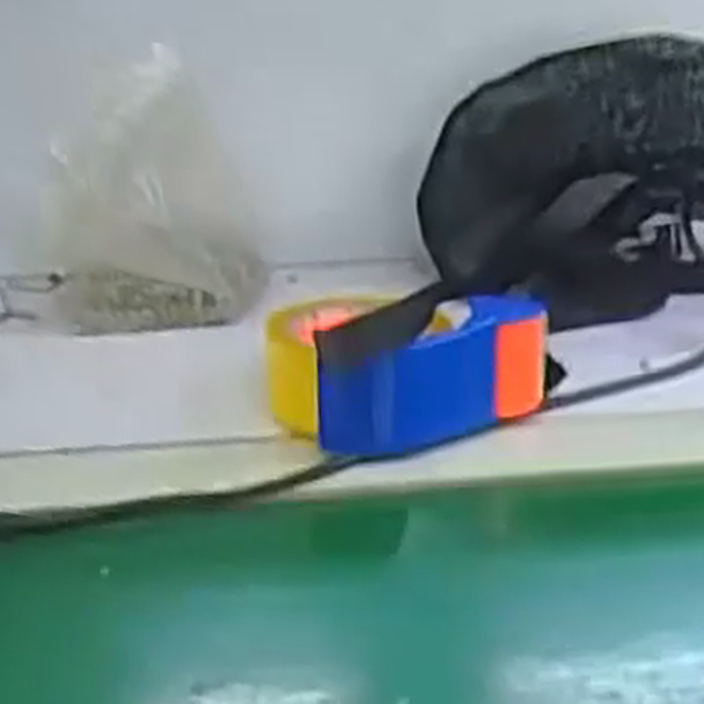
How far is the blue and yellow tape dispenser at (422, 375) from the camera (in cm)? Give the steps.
Edge pixels: (266, 375), (544, 375)
Physical size ≈ 15.9 cm
Apparent size = 544 - 266 = 278 px
Focal length ≈ 1280 px
Depth = focal length · physical size / apparent size = 1280 · 15.9 / 278 = 73.2 cm
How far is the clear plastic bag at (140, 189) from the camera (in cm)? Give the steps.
Edge pixels: (153, 44), (153, 330)
Physical size ≈ 18.7 cm
Apparent size = 330 - 44 = 286 px
Depth = focal length · physical size / apparent size = 1280 · 18.7 / 286 = 83.7 cm
